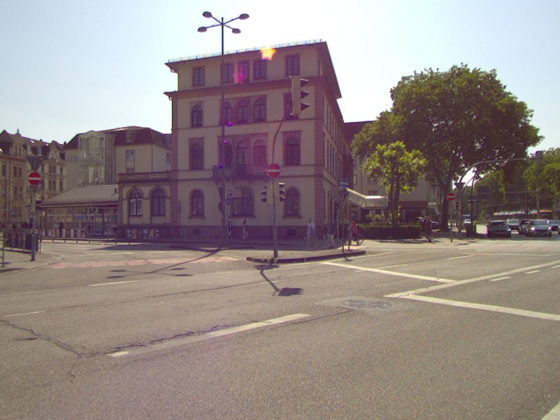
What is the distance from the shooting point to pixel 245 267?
16.0 metres

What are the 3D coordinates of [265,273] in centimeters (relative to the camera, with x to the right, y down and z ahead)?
(-45, 179, 1378)

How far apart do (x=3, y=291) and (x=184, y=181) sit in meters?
32.0

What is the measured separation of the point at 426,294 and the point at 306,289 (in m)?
2.33

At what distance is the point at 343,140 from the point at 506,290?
176 feet

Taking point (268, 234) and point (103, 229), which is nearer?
point (268, 234)

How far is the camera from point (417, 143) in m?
53.5

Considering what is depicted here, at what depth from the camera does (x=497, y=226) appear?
149 feet

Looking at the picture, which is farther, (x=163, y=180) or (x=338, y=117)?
(x=338, y=117)

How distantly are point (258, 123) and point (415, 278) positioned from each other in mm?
30031

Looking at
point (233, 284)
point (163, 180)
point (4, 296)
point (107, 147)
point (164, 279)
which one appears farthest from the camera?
point (107, 147)

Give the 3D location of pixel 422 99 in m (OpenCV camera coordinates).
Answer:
(16.10, -12.24, 56.88)

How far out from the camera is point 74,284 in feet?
36.9

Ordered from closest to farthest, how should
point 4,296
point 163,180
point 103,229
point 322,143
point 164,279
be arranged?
point 4,296, point 164,279, point 322,143, point 163,180, point 103,229

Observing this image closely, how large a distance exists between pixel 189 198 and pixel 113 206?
38.2ft

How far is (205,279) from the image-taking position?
1220 centimetres

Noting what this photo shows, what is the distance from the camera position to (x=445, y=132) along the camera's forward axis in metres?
55.6

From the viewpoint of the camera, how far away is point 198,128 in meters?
41.6

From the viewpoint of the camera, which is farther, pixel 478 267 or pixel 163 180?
pixel 163 180

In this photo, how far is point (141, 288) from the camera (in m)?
10.4

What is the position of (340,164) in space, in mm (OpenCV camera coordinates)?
(7028, -5272, 57793)

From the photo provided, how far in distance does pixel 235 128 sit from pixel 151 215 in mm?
11370

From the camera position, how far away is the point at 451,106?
179 feet
